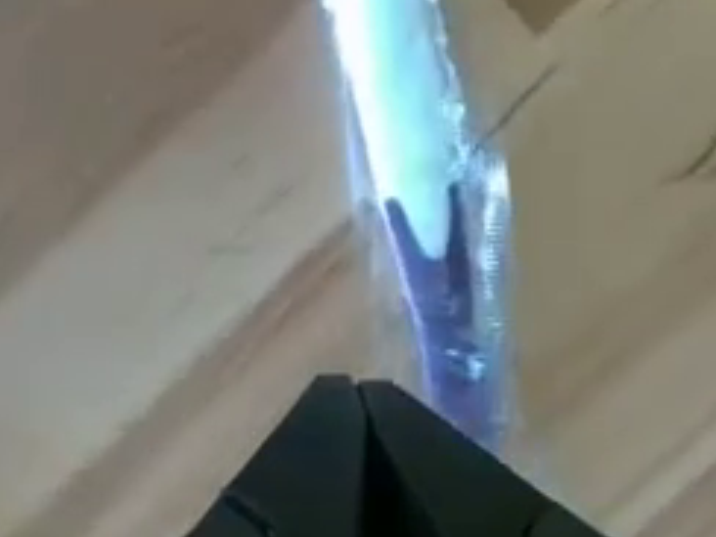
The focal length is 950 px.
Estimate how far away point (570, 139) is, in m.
0.163
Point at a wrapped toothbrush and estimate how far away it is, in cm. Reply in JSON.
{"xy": [406, 168], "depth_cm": 16.2}
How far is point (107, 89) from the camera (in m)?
0.154
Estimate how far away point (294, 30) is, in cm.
15.5
